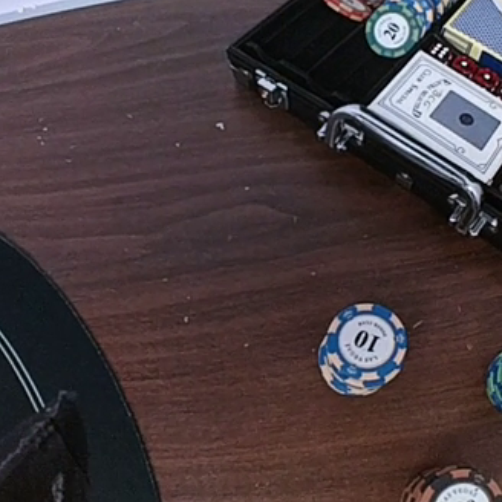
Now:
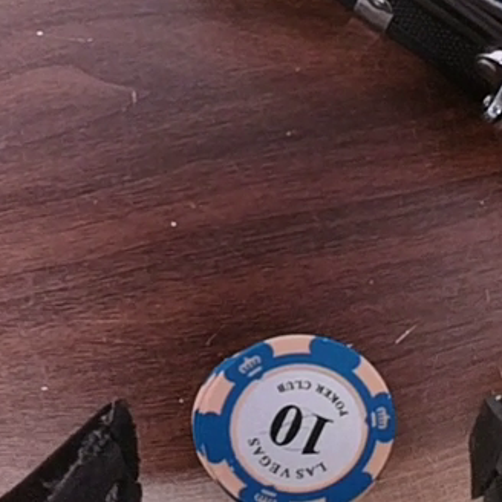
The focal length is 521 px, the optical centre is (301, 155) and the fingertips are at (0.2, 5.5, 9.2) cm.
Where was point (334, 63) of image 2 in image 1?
[385, 206]
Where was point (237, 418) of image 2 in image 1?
[341, 335]
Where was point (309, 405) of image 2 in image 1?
[371, 330]
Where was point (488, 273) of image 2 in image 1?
[460, 298]
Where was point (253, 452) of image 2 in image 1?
[347, 349]
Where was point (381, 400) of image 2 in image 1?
[400, 331]
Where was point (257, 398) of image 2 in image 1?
[350, 327]
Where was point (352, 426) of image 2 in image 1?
[388, 340]
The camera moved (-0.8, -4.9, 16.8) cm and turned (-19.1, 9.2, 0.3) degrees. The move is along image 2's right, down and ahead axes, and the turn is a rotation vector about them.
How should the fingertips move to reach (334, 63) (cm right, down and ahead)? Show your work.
Same point in image 1: (385, 206)
Lens distortion: too large to triangulate
Depth by eye ≈ 14.5 cm
Right of the camera = (x − centre x) × depth / focal length = (334 − 301) × 14.5 / 521 = 0.9 cm
Down from the camera = (y − centre y) × depth / focal length = (63 − 155) × 14.5 / 521 = -2.6 cm
Offset = (right, down, depth) − fingertips = (0.9, -2.6, 14.5) − (0.2, 5.5, 9.2) = (0.7, -8.1, 5.3) cm
If I closed now, would that point be between the fingertips? no
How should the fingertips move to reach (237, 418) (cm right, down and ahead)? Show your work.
Same point in image 1: (341, 335)
Lens distortion: significant, but it mostly cancels in the depth
Corrected for the turn = (341, 335) rotated by (19.1, -9.2, -0.3) degrees = (257, 154)
Shift in y = 154 − 418 = -264 px
Pixels from centre = 154 − 155 = -1 px
Depth = (focal length × move down − pixels from centre × move ahead) / shift = (521 × (-4.9) − (-1) × 16.8) / (-264) = (-2552.9 − (-16.8)) / (-264) = -2536.1 / (-264) = 9.6 cm
Right of the camera ≈ -1.3 cm
Down from the camera ≈ 5.3 cm
Offset = (right, down, depth) − fingertips = (-1.3, 5.3, 9.6) − (0.2, 5.5, 9.2) = (-1.5, -0.2, 0.4) cm
If I closed now, would that point be between the fingertips? yes
